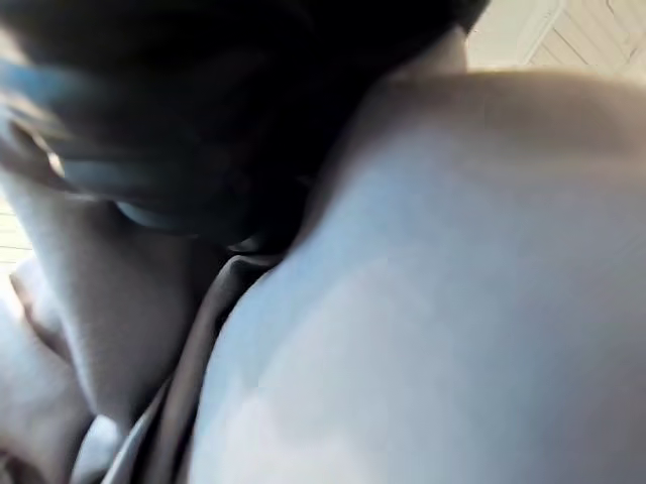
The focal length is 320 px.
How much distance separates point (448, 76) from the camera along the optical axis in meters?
0.075

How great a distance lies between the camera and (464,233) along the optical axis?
6.8 cm

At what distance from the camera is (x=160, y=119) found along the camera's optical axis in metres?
0.063

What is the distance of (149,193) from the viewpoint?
7.2 centimetres

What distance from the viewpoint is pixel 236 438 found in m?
0.082

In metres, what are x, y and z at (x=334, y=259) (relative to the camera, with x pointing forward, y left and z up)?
(0.080, -0.007, -0.001)

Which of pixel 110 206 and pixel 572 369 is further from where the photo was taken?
pixel 110 206

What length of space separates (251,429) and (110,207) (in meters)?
0.066

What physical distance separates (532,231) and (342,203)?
1.56 inches

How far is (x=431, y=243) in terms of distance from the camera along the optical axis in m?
0.071

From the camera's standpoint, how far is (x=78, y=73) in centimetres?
5.3

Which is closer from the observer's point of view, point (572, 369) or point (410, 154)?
point (572, 369)

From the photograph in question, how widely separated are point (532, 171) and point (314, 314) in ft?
0.178

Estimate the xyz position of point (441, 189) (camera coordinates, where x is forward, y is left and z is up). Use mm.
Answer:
(70, -29, 15)

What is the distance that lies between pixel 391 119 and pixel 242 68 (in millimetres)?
37

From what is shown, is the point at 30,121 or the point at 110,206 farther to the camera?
the point at 110,206

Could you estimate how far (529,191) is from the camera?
0.203ft

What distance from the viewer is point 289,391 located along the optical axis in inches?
2.98

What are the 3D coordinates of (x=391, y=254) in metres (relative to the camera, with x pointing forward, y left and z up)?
(0.073, -0.019, 0.000)

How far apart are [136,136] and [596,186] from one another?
84mm

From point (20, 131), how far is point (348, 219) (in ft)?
0.246
